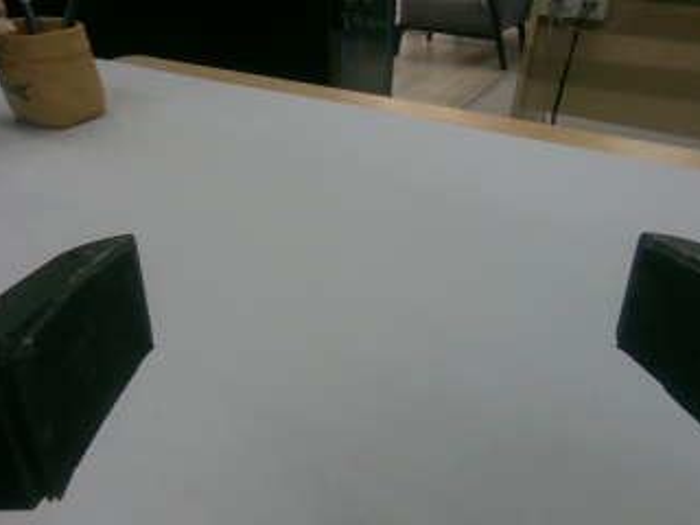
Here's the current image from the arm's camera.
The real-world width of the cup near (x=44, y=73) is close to 8.1 cm.
